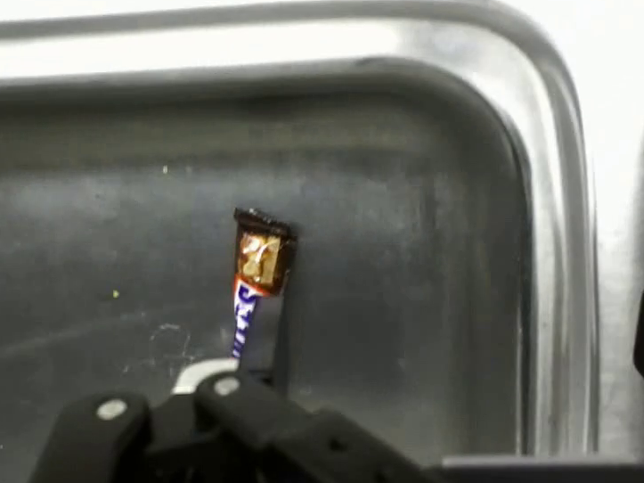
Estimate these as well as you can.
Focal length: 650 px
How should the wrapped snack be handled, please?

Grip gently, avoid crushing it

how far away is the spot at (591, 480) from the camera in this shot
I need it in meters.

~0.088 meters

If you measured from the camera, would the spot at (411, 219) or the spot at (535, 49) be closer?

the spot at (535, 49)

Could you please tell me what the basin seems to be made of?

Shiny metal, probably steel

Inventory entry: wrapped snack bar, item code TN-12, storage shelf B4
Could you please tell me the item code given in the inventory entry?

TN-12

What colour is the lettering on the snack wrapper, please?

Blue

